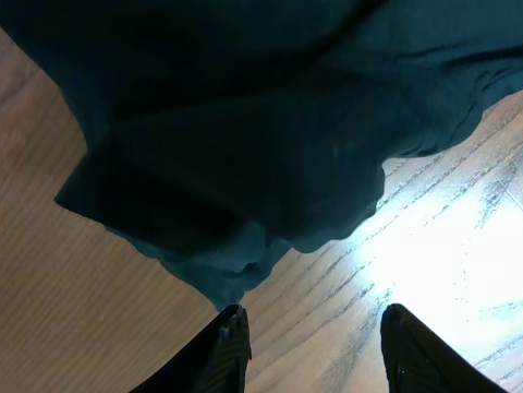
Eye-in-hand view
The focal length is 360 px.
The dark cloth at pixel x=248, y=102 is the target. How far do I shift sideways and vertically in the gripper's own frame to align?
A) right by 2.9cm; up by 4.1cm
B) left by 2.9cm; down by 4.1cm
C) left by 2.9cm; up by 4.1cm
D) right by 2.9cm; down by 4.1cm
C
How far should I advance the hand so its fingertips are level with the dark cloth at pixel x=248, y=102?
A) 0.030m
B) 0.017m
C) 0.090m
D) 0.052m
C
